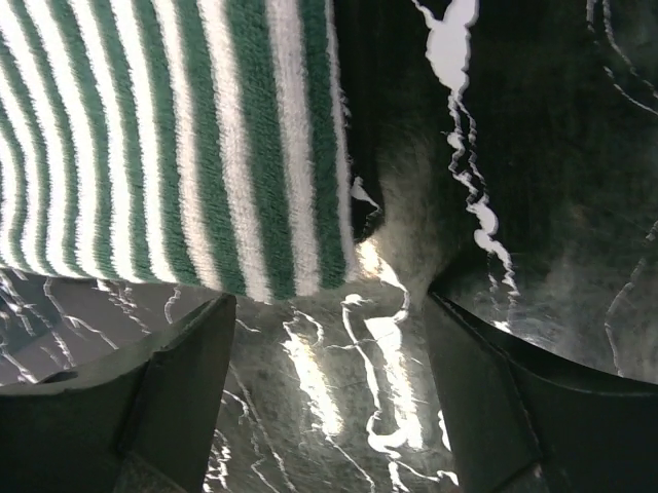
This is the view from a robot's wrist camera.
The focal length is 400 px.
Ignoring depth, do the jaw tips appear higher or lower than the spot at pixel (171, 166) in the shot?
lower
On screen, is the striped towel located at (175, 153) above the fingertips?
yes
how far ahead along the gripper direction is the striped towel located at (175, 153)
approximately 18 millimeters
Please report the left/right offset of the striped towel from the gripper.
45 millimeters to the left
